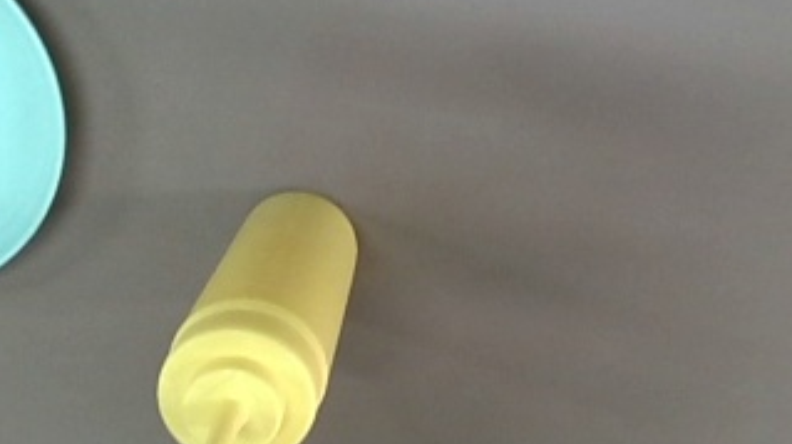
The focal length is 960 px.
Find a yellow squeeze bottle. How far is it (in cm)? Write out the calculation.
Position in the image: (244, 375)
Edges: (163, 416), (309, 431)
Size in pixels = √((309 − 163)² + (431 − 416)²) = 147 px
True size ≈ 5.5 cm
Distance from the camera = focal length × true size / size in pixels = 960 × 5.5 / 147 = 35.9 cm
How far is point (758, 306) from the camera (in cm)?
53.5
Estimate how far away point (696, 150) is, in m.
0.51
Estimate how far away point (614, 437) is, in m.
0.56
